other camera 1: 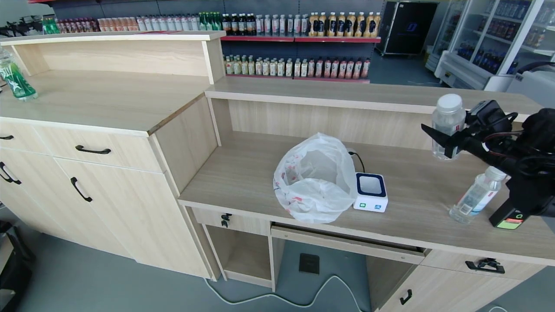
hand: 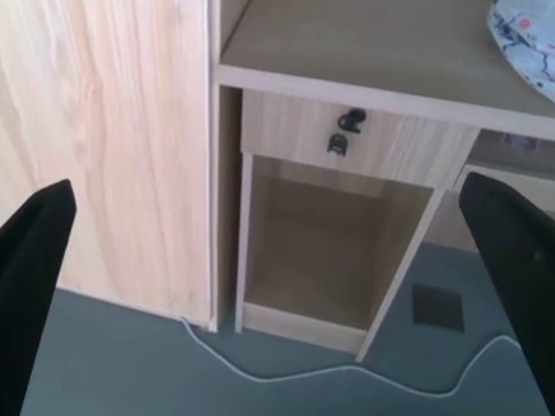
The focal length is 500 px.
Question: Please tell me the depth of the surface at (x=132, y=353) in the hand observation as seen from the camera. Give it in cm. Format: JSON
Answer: {"result_cm": 105.6}

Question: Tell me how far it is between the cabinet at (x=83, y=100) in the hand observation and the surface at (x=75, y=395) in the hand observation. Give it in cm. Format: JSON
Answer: {"result_cm": 63.7}

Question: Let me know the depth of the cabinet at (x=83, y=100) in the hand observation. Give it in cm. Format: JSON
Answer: {"result_cm": 67.5}

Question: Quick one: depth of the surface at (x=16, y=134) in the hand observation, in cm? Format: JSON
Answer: {"result_cm": 74.9}

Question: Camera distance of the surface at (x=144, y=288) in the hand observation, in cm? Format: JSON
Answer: {"result_cm": 98.8}

